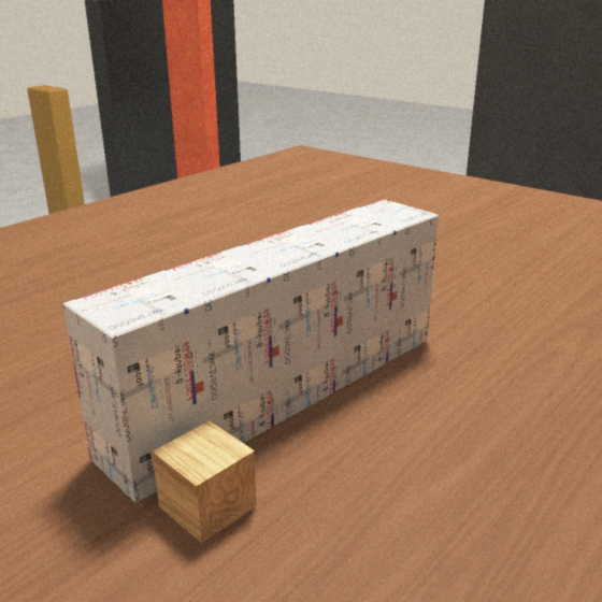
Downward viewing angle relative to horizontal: 26 deg
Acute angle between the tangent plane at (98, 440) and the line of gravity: 0 deg
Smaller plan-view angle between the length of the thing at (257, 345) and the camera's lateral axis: 44 deg
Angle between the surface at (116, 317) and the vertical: 90 deg
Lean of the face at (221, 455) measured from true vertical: 90 deg
